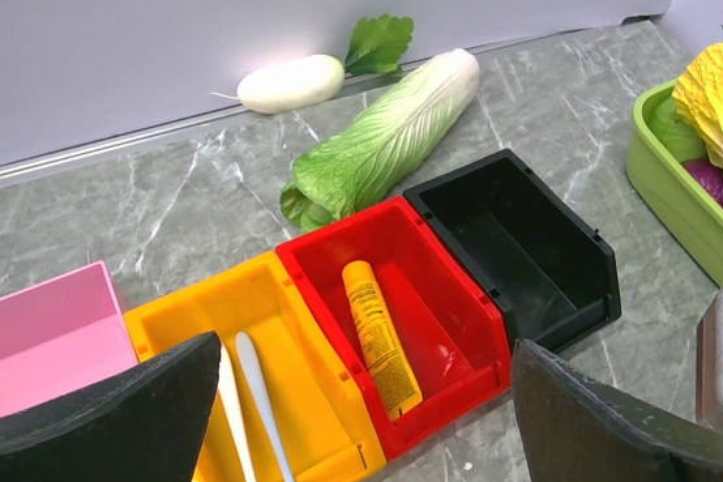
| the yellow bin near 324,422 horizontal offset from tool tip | Left by 1.7 in |
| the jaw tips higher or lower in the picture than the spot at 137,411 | Higher |
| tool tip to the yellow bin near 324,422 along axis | 3.7 in |
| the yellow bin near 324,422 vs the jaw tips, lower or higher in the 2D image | Lower |
